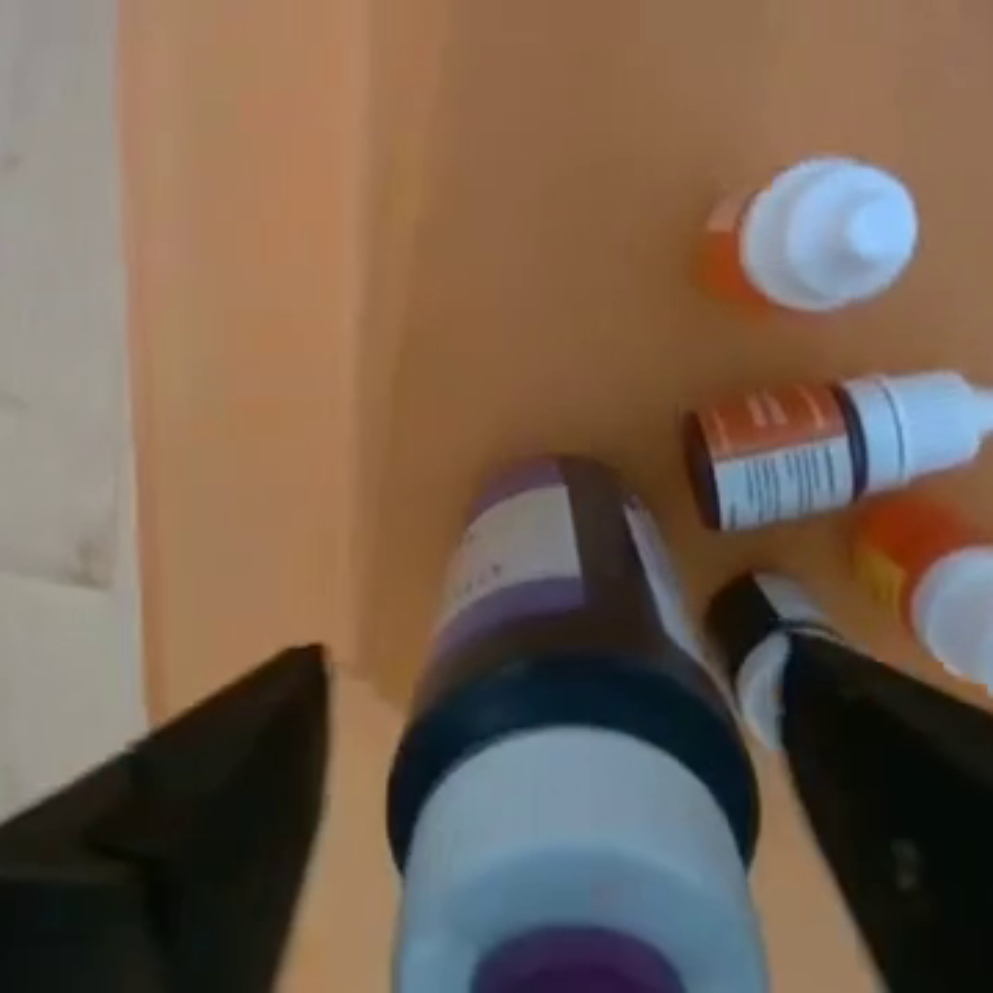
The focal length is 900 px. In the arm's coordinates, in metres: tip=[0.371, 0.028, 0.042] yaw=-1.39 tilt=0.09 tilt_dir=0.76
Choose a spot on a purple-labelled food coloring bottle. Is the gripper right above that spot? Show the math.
Purple-labelled food coloring bottle: at (569, 724)
Going straight down, the gripper lands at: (548, 661)
Error right in the image ≈ 0.001 m
Error up in the image ≈ 0.009 m (measured in the arm's xy plane; from this camera angle, the point appears below the landing spot)
Image right, in the arm's axes = (cos(yaw), sin(yaw)) = (cos(-1.39), sin(-1.39)) = (0.180, -0.984)
Image up, in the arm's axes = (-sin(yaw), cos(yaw)) = (0.984, 0.180)
Move = error right × image right + error up × image up = 0.001 × (0.180, -0.984) + 0.009 × (0.984, 0.180) = (0.009, 0.001) m
Goal = tip + move = (0.371, 0.028) + (0.009, 0.001) = (0.380, 0.029) m
Distance to move = √(0.009² + 0.001²) = 0.009 m
Lined up (within 0.02 m)? 0.009 < 0.02, so yes
